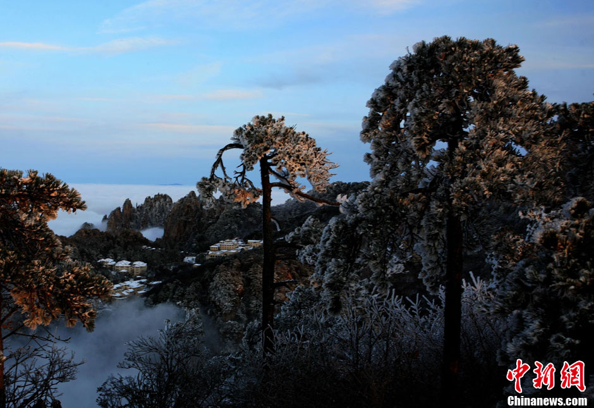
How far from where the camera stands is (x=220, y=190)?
10031mm

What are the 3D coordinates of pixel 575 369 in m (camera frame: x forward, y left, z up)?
(4.21, -2.67, -1.58)

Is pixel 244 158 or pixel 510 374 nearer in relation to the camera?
pixel 510 374

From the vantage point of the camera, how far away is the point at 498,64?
217 inches

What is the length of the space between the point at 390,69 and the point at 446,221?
224 cm

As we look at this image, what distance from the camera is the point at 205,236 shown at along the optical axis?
5428 centimetres

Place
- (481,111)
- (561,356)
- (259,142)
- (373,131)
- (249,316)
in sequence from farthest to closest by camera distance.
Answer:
(249,316), (259,142), (373,131), (481,111), (561,356)

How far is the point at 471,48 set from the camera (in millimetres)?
5547

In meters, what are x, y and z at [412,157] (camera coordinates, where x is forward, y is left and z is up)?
(6.10, -1.60, 0.64)

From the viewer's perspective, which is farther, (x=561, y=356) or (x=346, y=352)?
(x=346, y=352)

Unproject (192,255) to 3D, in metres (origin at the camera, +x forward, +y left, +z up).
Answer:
(50.03, 11.87, -5.81)

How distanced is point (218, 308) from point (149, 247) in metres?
32.7

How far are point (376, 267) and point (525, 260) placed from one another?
6.36ft

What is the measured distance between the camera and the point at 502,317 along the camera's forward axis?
230 inches

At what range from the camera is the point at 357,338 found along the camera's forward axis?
6812mm

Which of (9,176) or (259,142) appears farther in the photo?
(259,142)

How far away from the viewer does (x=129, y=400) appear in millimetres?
7844

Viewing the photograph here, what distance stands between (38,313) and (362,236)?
169 inches

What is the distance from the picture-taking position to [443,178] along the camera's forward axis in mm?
5824

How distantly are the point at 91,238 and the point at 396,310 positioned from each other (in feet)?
178

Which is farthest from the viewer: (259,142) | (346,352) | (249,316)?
(249,316)

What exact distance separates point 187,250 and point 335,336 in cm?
4889

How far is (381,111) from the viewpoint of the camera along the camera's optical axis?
6.29 metres
